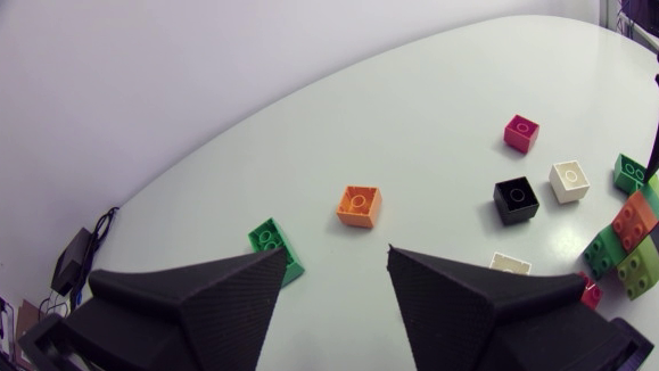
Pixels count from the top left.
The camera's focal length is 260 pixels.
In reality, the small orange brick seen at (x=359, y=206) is 4 cm wide.
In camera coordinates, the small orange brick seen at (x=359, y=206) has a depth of 23 cm.
